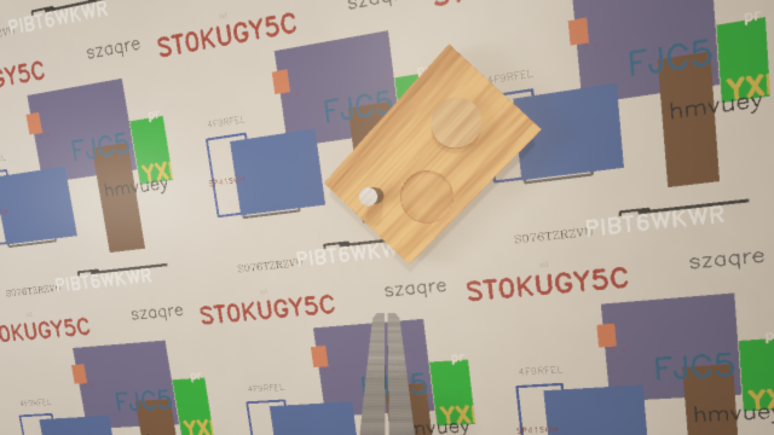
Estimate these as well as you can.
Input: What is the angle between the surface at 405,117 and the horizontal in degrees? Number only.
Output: 0
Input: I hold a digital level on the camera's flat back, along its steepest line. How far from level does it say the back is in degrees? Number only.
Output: 8
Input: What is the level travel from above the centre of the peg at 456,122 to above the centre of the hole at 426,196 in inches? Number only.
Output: 2
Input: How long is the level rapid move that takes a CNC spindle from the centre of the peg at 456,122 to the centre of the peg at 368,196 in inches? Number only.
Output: 3
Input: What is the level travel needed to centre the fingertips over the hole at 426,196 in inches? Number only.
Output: 1
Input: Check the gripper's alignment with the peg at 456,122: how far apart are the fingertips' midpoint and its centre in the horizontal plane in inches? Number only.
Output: 3
